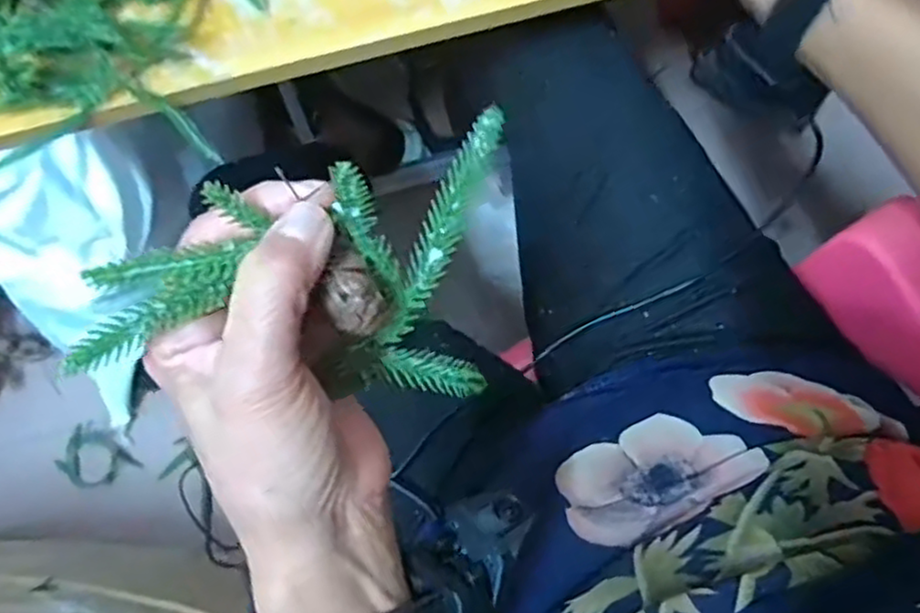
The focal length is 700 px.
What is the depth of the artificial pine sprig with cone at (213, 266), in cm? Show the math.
Opposite edges: (65, 366), (473, 366)
True span: about 14.0 cm
Apparent span = 473 - 65 = 408 px
Distance = focal length * true span / apparent span = 700 * 14.0 / 408 = 24.0 cm
